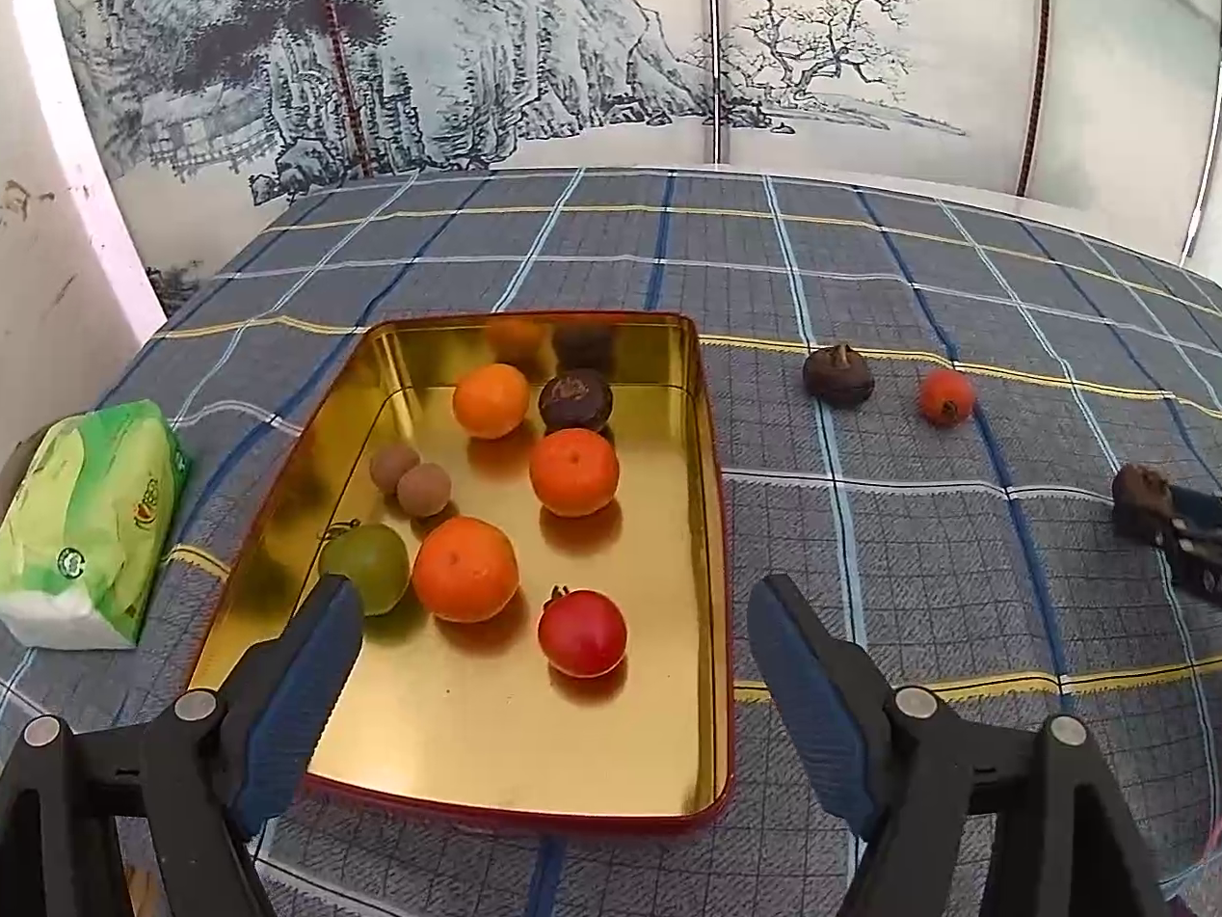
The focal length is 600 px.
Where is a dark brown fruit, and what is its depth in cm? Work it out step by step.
Position in the image: (578, 398)
Edge pixels: (539, 401), (612, 399)
Span in pixels = √((612 - 539)² + (401 - 399)²) = 73 px
Real span ≈ 3.7 cm
Distance = focal length · real span / span in pixels = 600 · 3.7 / 73 = 30.4 cm
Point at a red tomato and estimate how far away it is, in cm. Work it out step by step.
Position in the image: (584, 633)
Edge pixels: (537, 630), (627, 638)
Span in pixels = √((627 - 537)² + (638 - 630)²) = 90 px
Real span ≈ 3.1 cm
Distance = focal length · real span / span in pixels = 600 · 3.1 / 90 = 20.7 cm
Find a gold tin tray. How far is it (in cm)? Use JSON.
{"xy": [461, 720], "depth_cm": 19.9}
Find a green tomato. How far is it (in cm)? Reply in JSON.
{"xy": [369, 554], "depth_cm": 22.1}
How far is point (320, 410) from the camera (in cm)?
26.2
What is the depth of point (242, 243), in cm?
85.0
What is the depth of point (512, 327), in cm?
31.1
